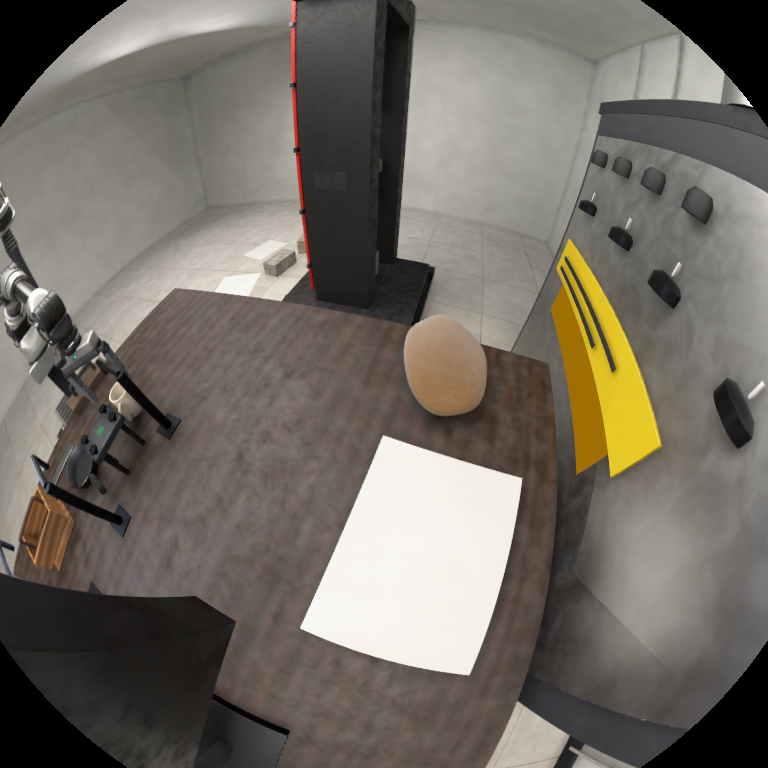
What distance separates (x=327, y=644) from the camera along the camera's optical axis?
319 millimetres

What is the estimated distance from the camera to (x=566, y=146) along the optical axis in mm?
2055

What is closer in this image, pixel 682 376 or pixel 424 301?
pixel 682 376

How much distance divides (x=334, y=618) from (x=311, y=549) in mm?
134

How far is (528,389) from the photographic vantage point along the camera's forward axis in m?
0.659

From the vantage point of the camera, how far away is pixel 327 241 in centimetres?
141.0

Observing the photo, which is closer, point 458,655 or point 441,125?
point 458,655

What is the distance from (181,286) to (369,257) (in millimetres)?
2238

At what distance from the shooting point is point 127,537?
1.201 feet

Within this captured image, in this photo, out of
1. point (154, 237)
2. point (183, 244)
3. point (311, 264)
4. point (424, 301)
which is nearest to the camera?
point (311, 264)

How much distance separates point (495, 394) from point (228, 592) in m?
0.725

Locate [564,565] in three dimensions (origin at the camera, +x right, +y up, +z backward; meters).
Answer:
(0.373, -0.375, -0.403)

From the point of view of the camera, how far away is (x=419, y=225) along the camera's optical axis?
10.261ft

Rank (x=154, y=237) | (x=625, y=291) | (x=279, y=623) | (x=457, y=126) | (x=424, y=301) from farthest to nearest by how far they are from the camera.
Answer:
(x=154, y=237)
(x=457, y=126)
(x=424, y=301)
(x=625, y=291)
(x=279, y=623)

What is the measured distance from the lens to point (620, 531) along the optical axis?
0.969 feet

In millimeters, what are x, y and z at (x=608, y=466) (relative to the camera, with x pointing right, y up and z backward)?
(427, -157, -392)

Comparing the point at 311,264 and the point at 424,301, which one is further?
the point at 424,301

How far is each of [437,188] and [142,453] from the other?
13.725 feet

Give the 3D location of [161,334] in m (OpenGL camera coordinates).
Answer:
(-0.771, 0.171, -0.738)

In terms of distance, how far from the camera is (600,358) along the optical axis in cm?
49.4

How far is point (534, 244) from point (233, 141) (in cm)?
513.4

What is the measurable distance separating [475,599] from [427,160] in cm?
424.5

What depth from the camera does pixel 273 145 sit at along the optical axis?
300.1cm
